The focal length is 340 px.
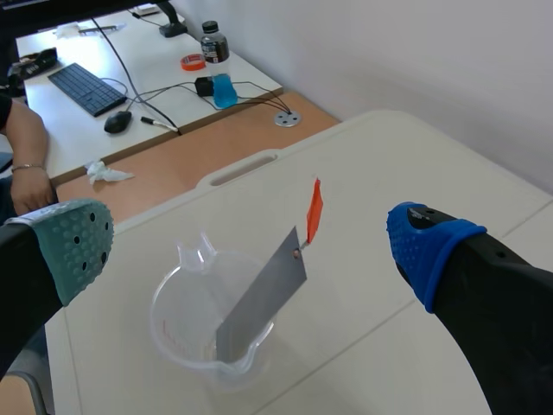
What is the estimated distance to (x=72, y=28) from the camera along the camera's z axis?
1526 millimetres

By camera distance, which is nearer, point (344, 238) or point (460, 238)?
point (460, 238)

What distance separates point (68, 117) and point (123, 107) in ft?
0.558

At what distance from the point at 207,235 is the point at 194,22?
4.516 feet

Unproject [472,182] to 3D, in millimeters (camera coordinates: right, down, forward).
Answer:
(236, -28, 416)

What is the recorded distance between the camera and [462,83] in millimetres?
562

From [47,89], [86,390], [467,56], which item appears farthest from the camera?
[47,89]

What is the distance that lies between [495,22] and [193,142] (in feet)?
2.269

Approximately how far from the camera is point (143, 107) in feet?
3.328

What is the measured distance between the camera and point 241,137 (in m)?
0.894

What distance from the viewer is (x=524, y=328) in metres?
0.064

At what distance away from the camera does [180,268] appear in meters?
0.269

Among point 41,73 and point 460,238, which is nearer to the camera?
point 460,238

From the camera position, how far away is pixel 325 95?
2.999 feet

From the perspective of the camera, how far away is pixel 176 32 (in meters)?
1.411

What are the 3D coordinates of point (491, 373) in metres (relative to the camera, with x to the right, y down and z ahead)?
(0.046, 0.037, 0.074)

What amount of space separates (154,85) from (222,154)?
45.7cm
